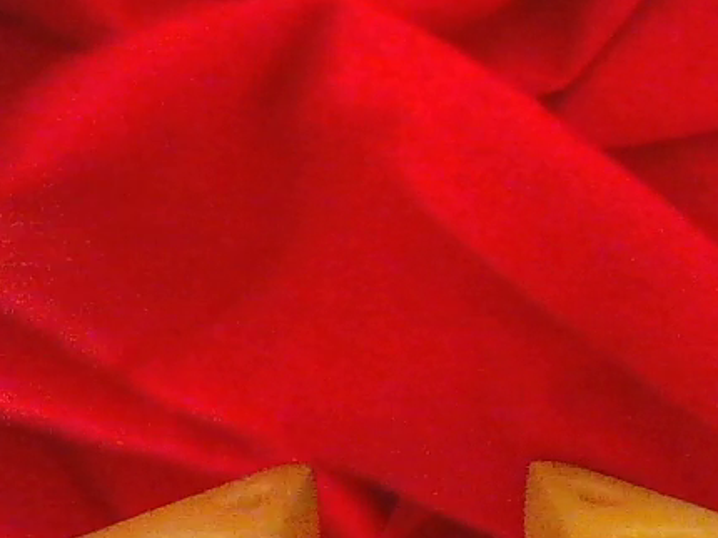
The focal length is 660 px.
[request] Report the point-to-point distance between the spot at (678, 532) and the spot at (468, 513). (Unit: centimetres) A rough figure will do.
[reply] 3 cm
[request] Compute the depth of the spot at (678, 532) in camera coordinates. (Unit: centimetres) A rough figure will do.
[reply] 7 cm
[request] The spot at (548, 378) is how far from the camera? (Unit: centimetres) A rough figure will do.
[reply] 9 cm
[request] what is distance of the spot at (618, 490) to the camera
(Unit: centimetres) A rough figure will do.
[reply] 8 cm
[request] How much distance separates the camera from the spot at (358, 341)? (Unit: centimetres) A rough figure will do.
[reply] 9 cm
